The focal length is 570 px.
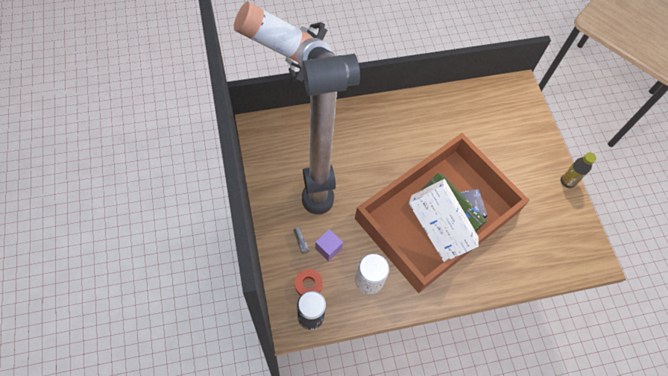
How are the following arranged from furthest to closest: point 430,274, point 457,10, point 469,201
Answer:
point 457,10 → point 469,201 → point 430,274

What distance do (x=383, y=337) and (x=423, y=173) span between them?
721 mm

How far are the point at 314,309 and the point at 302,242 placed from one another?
22.7 centimetres

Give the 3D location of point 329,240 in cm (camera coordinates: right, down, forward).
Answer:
(-1.0, 13.4, 144.5)

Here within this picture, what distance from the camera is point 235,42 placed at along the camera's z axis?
101.16 inches

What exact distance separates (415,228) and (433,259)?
3.75 inches

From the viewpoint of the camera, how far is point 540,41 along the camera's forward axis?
1.664 metres

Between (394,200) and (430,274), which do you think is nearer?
(430,274)

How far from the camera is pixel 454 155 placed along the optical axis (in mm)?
1629

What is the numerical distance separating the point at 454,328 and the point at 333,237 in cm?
83.2

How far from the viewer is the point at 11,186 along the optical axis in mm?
2204

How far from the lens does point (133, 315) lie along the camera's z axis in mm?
2008

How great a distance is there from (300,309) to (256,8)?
2.337ft

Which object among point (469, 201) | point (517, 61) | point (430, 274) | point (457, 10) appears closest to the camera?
point (430, 274)

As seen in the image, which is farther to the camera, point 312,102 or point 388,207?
point 388,207

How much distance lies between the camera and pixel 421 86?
1.734m

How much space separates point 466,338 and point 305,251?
87.9cm

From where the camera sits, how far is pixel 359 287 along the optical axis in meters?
1.420

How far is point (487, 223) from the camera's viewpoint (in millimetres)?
1540

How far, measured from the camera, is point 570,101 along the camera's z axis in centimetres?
252.1

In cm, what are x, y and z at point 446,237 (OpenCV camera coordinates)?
(27.9, 12.2, 139.8)

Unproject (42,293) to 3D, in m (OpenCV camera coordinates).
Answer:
(-1.042, 0.378, 2.027)

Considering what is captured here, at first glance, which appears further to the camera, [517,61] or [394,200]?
[517,61]
